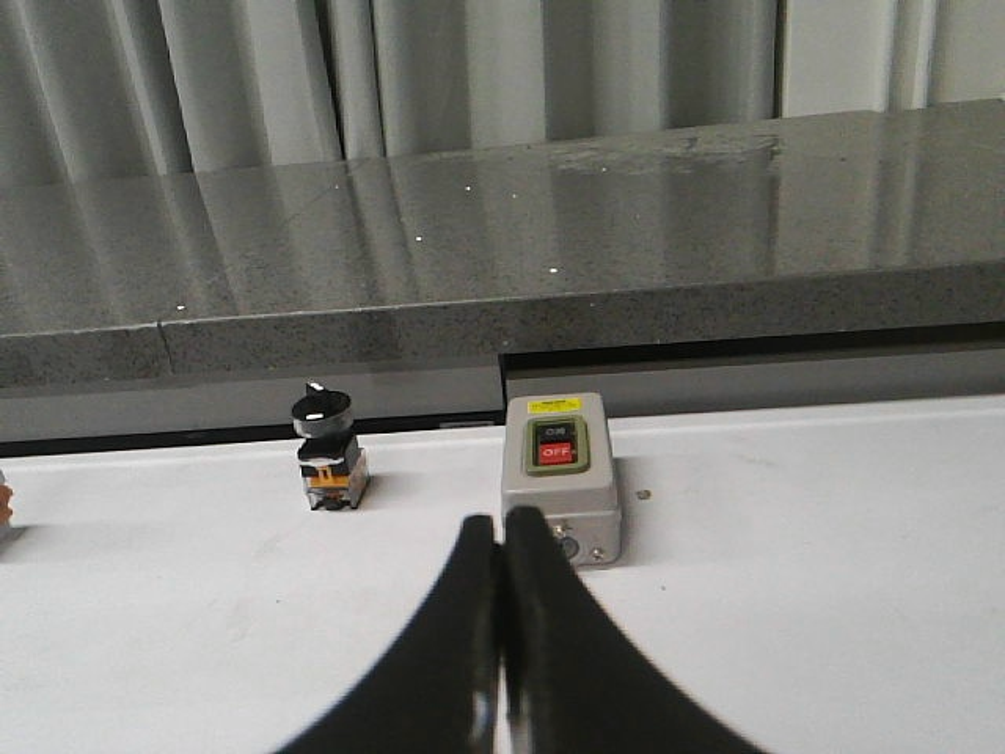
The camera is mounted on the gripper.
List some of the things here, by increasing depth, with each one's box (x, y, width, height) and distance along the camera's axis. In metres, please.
1. gray control box: [502, 393, 120, 173]; 0.394 m
2. black cylindrical device: [291, 382, 78, 129]; 0.445 m

